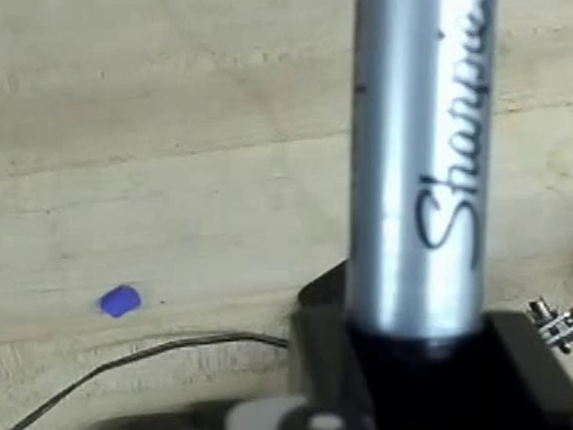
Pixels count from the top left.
The actual distance between the silver-barrelled marker at (427,57) and the spot at pixel (87,372) is close to 0.349 m.
The silver-barrelled marker at (427,57) has a depth from the camera of 0.153 m.
Comparing the spot at pixel (10,87) with the spot at pixel (452,69), the nearer to the camera is the spot at pixel (452,69).
Looking through the camera, the spot at pixel (179,73) is about 0.371 m away.
From the lens, the spot at pixel (87,372) is about 0.470 m away.
The spot at pixel (323,160) appears at a camera distance of 0.413 m.
